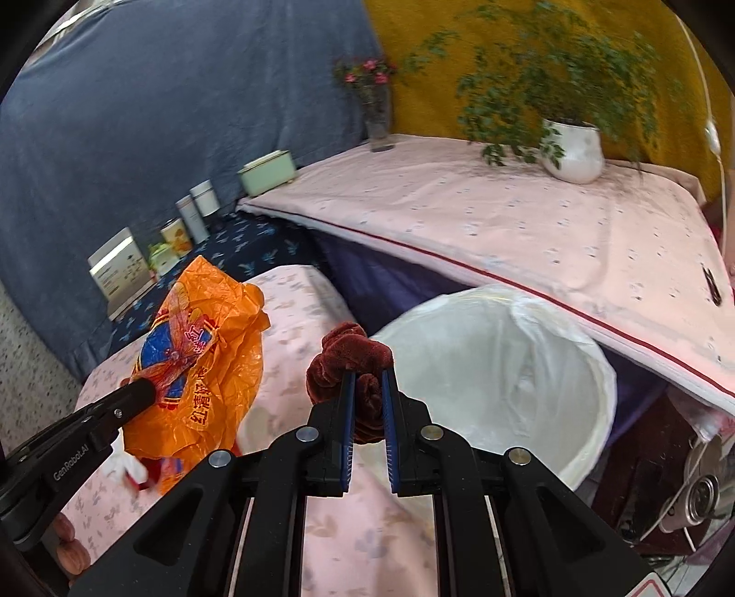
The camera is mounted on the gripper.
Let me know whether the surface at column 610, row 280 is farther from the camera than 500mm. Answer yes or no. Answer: no
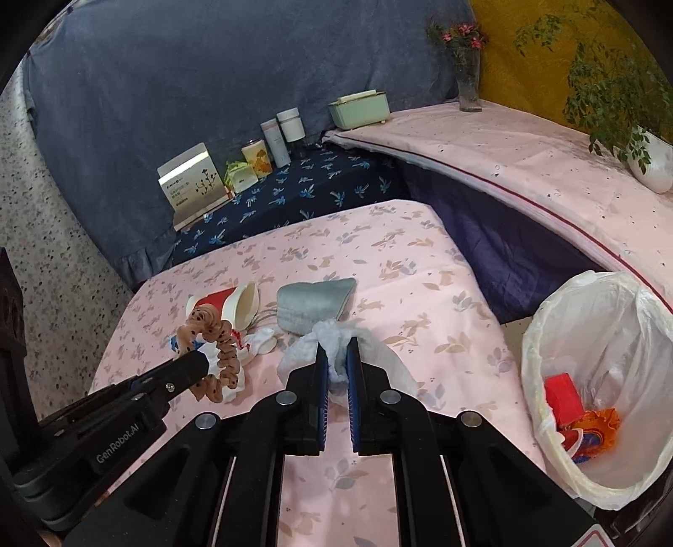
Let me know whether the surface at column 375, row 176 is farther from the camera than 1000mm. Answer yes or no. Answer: no
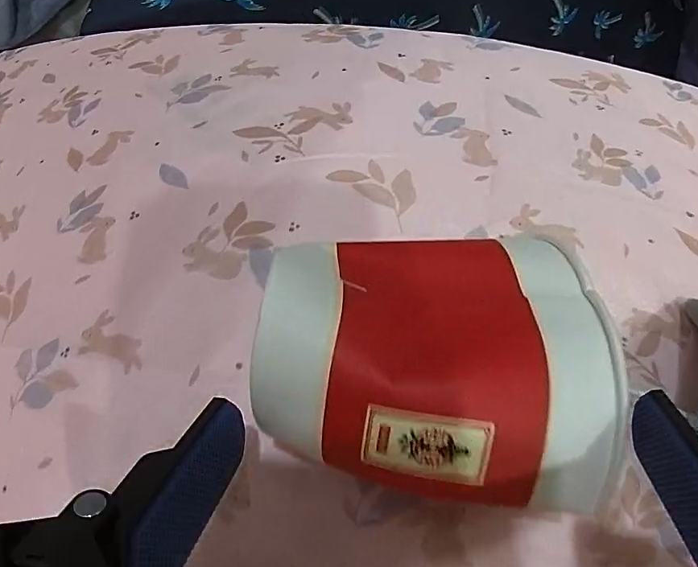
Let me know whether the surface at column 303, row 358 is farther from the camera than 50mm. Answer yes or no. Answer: yes
